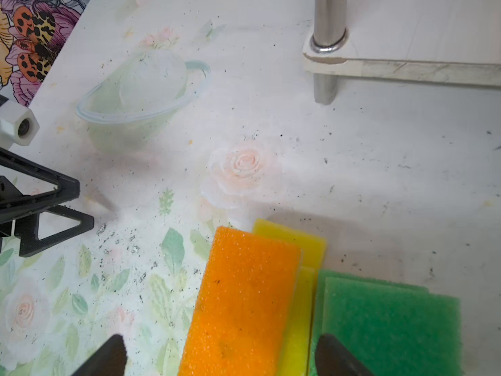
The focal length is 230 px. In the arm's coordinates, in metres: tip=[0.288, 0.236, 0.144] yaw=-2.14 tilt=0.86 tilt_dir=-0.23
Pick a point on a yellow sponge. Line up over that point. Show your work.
Yellow sponge: pixel (296, 319)
Spot straight below the gripper: (258, 327)
Offset right in the picture: about 0.023 m
Offset up in the picture: about 0.004 m
Picture right, in the arm's axes = (cos(yaw), sin(yaw)) = (cos(-2.14), sin(-2.14)) = (-0.539, -0.842)
Picture up, in the arm's axes = (-sin(yaw), cos(yaw)) = (0.842, -0.539)
Move = offset right * picture right + offset up * picture up = 0.023 * (-0.539, -0.842) + 0.004 * (0.842, -0.539) = (-0.009, -0.022) m
Goal = tip + move = (0.288, 0.236) + (-0.009, -0.022) = (0.279, 0.214) m
Length of the move = sqrt((-0.009)^2 + (-0.022)^2) = 0.024 m
Lined up before the move (within 0.02 m)? 0.024 >= 0.02, so no
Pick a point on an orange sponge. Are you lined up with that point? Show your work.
Orange sponge: pixel (239, 300)
Spot straight below the gripper: (258, 327)
Offset right in the picture: about -0.013 m
Offset up in the picture: about 0.015 m
Picture right, in the arm's axes = (cos(yaw), sin(yaw)) = (cos(-2.14), sin(-2.14)) = (-0.539, -0.842)
Picture up, in the arm's axes = (-sin(yaw), cos(yaw)) = (0.842, -0.539)
Move = offset right * picture right + offset up * picture up = -0.013 * (-0.539, -0.842) + 0.015 * (0.842, -0.539) = (0.020, 0.003) m
Goal = tip + move = (0.288, 0.236) + (0.020, 0.003) = (0.308, 0.239) m
Length of the move = sqrt(0.020^2 + 0.003^2) = 0.02022 m
Lined up (within 0.02 m)? 0.02022 >= 0.02, so no
